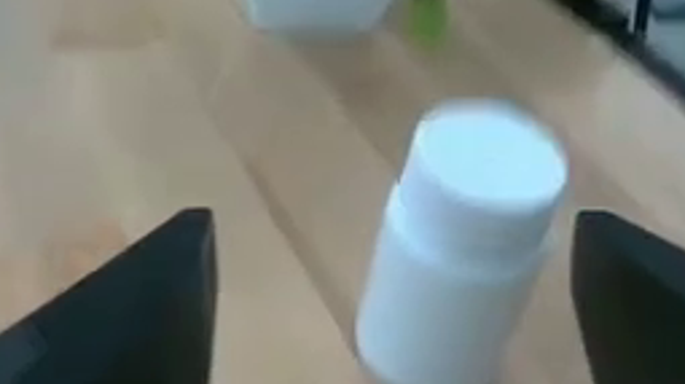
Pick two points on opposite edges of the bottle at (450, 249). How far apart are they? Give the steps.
Actual span ~ 3.8 cm
Edge pixels: (380, 226), (535, 278)
Span in the image = sqrt((535 - 380)**2 + (278 - 226)**2) = 163 px
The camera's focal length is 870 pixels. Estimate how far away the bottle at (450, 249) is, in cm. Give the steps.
Depth = focal length * actual span / span in the image = 870 * 3.8 / 163 = 20.3 cm
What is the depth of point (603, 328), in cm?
9.6
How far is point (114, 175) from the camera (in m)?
0.274
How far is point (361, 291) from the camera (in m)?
0.253
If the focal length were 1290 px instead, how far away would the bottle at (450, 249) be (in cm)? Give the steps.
Depth = focal length * actual span / span in the image = 1290 * 3.8 / 163 = 30.1 cm
